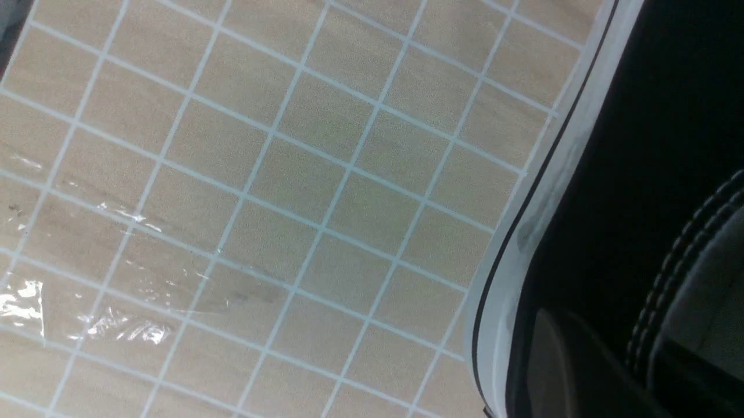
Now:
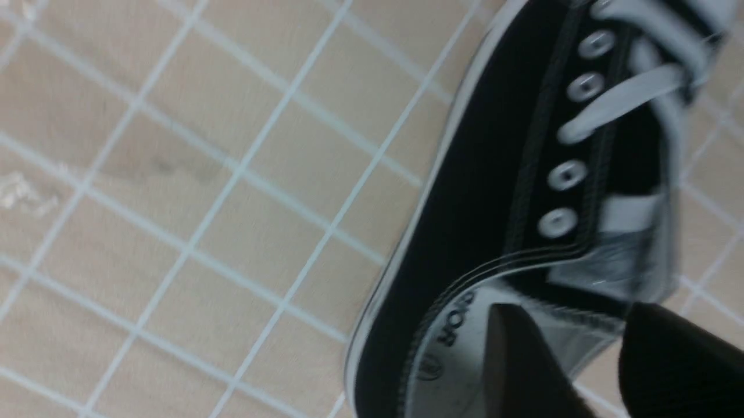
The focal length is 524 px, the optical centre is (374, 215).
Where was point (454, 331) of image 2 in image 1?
moved
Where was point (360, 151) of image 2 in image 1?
[380, 259]
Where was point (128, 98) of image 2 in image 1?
[208, 256]
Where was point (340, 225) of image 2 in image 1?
[374, 316]
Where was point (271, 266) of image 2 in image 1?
[327, 354]
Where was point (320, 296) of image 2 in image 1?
[366, 370]
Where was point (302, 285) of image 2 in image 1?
[352, 365]
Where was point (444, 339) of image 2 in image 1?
moved
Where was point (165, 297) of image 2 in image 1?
[255, 387]
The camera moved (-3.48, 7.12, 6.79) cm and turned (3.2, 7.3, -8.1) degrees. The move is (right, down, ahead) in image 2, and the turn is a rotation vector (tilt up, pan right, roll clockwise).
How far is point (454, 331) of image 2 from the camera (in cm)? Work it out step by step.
Same point in image 1: it moved, so can't triangulate
Depth: about 22.3 cm
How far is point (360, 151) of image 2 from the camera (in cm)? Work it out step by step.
Same point in image 1: (380, 259)
Lens distortion: small
With the camera's turn undone = (380, 259) rotated by (-3.2, -7.3, 8.1) degrees = (305, 285)
Shift in y = 285 - 151 = 134 px
Pixels from centre = 285 - 215 = 70 px
Depth = (focal length * move down - pixels from centre * move ahead) / shift = (524 * 7.12 - 70 * 6.79) / 134 = (3730.88 - 475.3) / 134 = 3255.58 / 134 = 24.3 cm
